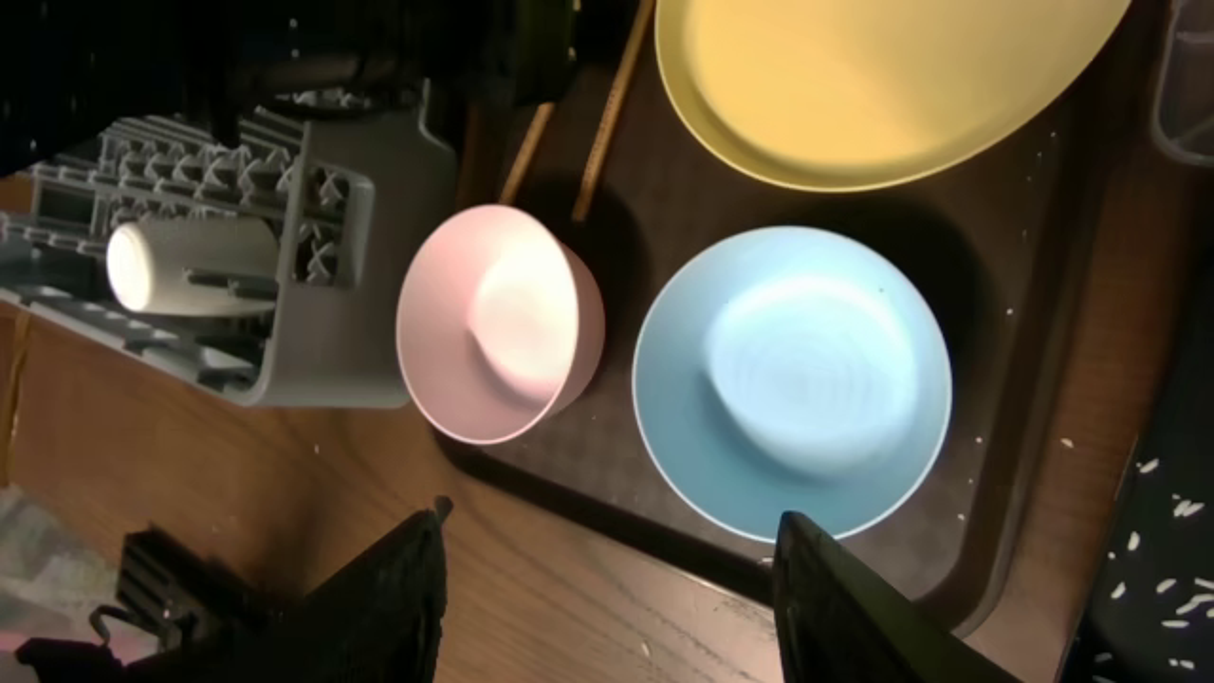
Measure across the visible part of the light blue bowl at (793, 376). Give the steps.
True size ≈ 12.0 cm
Opposite edges: (634, 385), (951, 385)
Size in pixels = 951 - 634 = 317 px
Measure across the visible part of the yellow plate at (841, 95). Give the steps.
True size ≈ 15.2 cm
Opposite edges: (670, 95), (1057, 95)
Size in pixels = 1057 - 670 = 387 px
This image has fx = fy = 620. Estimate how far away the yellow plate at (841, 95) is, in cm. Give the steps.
Distance from the camera = focal length * true size / size in pixels = 620 * 15.2 / 387 = 24.4 cm
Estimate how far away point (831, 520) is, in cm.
23.8
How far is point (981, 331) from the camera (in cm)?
23.9
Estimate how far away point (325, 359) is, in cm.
33.7
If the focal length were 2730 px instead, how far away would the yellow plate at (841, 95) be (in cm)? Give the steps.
Distance from the camera = focal length * true size / size in pixels = 2730 * 15.2 / 387 = 107.2 cm
